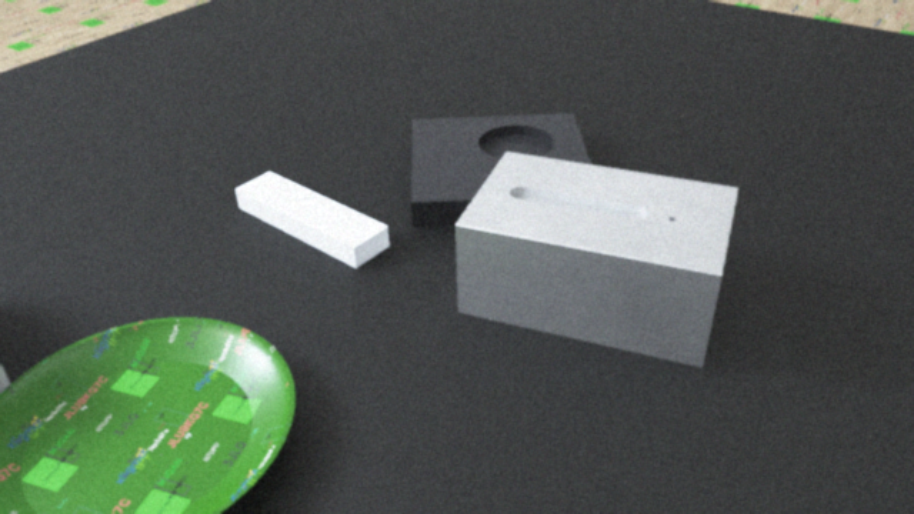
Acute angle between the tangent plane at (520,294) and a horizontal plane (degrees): 90
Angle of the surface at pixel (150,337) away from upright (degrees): 59
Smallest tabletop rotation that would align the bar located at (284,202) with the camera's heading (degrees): 49
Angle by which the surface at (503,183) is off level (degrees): 1
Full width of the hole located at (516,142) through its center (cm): 5
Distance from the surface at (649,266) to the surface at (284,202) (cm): 25
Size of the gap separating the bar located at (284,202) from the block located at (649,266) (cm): 6
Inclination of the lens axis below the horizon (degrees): 36
